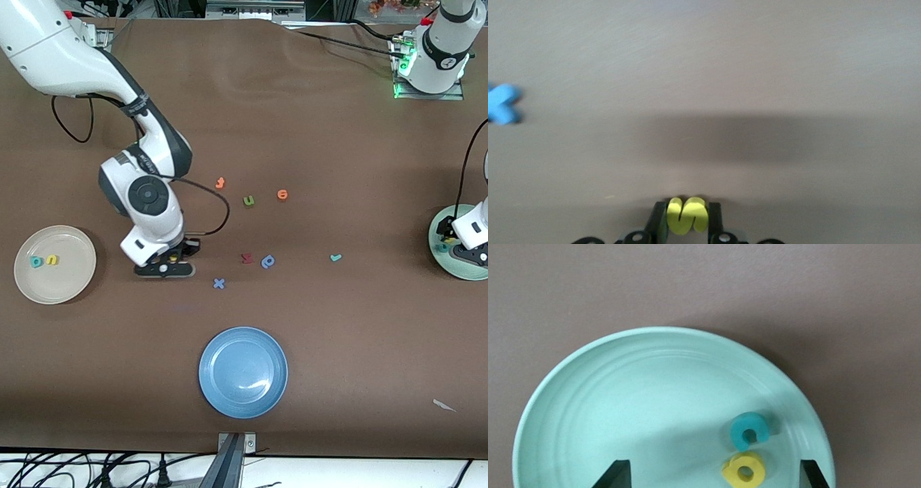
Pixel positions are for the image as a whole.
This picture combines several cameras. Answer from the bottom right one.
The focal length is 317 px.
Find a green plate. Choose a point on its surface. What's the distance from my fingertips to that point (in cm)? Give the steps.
Where the fingertips would meet: pixel (715, 469), depth ≈ 16.4 cm
Green plate: pixel (596, 403), depth ≈ 20.4 cm
Ahead = object depth - fingertip depth = 20.4 - 16.4 = 4.0 cm
Right of the fingertips ≈ -8.0 cm
Down from the fingertips ≈ -2.7 cm
Straight-line distance = √(ahead² + right² + down²) = √(4.0² + (-8.0)² + (-2.7)²) = 9.3 cm
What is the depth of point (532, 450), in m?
0.197
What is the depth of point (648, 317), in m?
0.200
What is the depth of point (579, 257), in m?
0.196
